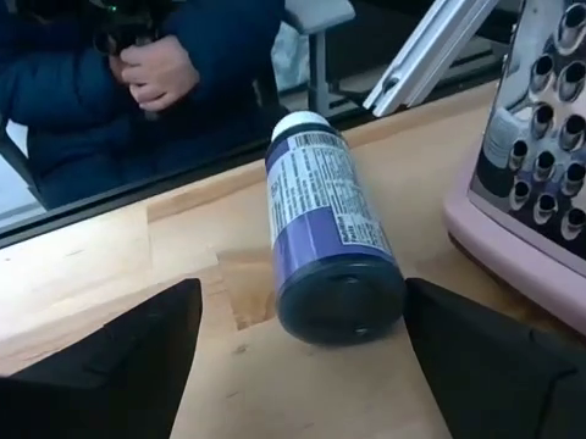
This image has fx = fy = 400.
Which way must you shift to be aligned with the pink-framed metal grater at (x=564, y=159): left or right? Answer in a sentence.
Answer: With respect to the fingers, the pink-framed metal grater at (x=564, y=159) is located on the right.
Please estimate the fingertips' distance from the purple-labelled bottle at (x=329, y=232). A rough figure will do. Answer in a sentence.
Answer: Measured from the fingertips, the purple-labelled bottle at (x=329, y=232) is 2 cm away.
